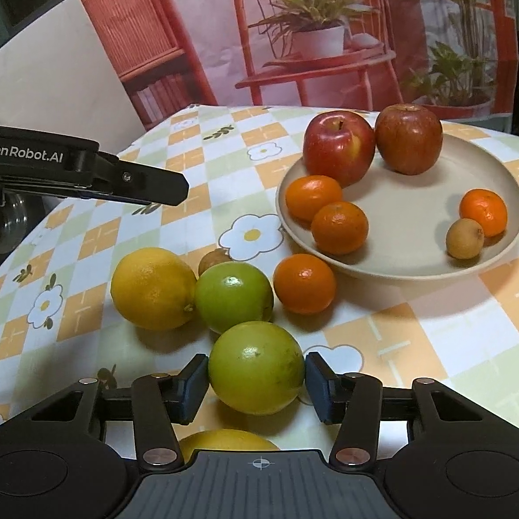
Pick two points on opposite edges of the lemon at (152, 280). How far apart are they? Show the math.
Actual span: about 5.3 cm
Endpoints: (150, 329), (155, 247)
Span in pixels = sqrt((155 - 150)^2 + (329 - 247)^2) = 82 px
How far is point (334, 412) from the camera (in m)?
0.10
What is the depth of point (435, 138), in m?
0.22
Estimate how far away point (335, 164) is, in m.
0.24
